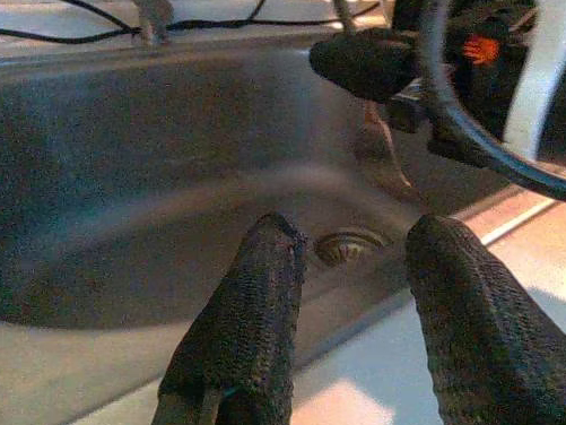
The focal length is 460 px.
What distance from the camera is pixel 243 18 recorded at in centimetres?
58.6

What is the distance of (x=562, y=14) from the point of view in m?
0.133

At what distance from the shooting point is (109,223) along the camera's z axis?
1.590ft

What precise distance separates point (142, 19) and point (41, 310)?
0.959 feet

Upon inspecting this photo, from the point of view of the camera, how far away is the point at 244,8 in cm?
58.7

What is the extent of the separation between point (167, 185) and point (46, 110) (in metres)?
0.145

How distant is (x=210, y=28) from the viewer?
567mm

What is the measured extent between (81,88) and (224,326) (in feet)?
1.393

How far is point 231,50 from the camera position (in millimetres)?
512

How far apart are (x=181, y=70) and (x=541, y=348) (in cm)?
47.4

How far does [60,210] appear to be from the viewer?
17.76 inches

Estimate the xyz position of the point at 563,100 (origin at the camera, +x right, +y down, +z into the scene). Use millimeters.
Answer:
(94, -38, 146)

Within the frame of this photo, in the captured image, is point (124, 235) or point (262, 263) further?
point (124, 235)

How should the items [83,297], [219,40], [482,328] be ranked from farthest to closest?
[219,40]
[83,297]
[482,328]

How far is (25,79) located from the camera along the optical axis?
0.401 meters

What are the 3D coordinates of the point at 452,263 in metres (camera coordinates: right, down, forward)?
(0.029, 0.009, 0.076)

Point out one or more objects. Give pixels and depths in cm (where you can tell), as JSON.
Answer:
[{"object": "sink drain", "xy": [347, 242], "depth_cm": 53.7}, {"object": "spoon bowl", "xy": [384, 161]}]

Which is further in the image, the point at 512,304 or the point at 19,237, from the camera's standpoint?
the point at 19,237
